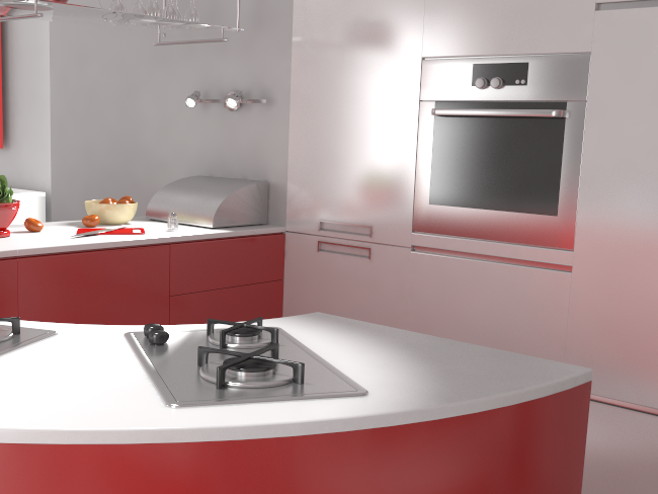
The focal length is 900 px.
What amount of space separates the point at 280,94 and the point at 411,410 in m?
2.45

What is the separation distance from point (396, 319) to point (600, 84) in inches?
42.2

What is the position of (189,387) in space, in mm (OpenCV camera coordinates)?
(-203, 204, 1292)

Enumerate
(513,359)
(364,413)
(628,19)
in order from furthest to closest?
(628,19)
(513,359)
(364,413)

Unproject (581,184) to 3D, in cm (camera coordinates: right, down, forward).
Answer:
(77, -19, 279)

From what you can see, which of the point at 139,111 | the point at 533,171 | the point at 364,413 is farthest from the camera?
the point at 139,111

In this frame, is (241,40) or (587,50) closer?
(587,50)

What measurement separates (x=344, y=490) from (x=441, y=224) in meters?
1.97

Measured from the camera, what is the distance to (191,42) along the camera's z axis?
3.49 meters

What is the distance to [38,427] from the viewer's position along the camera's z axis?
1.10 m

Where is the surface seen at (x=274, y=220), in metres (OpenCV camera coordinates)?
(-0.22, -0.11, 3.61)

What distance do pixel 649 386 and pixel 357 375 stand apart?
62.0 inches

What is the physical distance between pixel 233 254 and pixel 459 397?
83.5 inches

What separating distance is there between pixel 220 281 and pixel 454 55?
45.6 inches

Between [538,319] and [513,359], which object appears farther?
[538,319]

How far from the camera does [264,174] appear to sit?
3627 millimetres

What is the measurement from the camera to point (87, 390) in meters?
1.27

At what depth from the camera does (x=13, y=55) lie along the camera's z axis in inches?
201

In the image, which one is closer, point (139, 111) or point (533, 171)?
point (533, 171)

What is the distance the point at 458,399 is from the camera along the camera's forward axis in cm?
132

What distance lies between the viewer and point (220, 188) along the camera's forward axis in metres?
3.53

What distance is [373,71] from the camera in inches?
128

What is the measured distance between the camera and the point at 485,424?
134 cm
